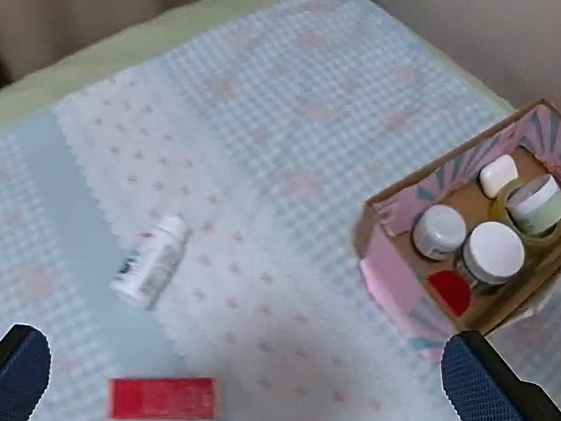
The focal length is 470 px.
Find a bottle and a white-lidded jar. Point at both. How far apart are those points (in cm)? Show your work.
Bottle: at (148, 270), depth ≈ 48.0 cm
White-lidded jar: at (439, 232), depth ≈ 46.9 cm
Gap in the image plane ≈ 30.9 cm
Depth gap = 48.0 - 46.9 = 1.1 cm
Straight-line distance = √(gap in the image plane² + depth gap²) = √(30.9² + 1.1²) = 30.9 cm
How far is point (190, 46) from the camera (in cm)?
70.8
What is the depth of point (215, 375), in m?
0.455
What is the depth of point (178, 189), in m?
0.573
